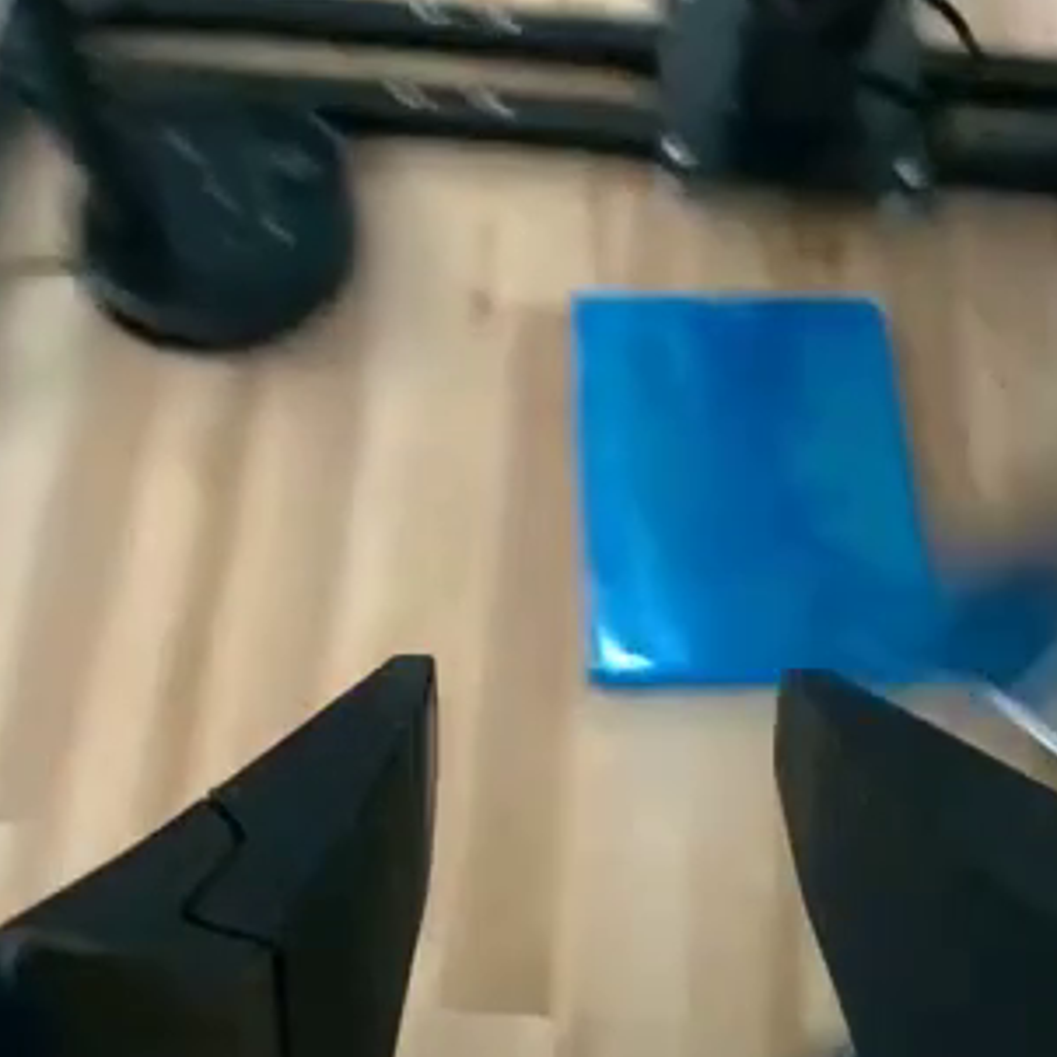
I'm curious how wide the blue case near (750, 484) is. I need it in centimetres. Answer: roughly 14.0 centimetres
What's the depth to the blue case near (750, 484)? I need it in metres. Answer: Close to 0.458 metres.
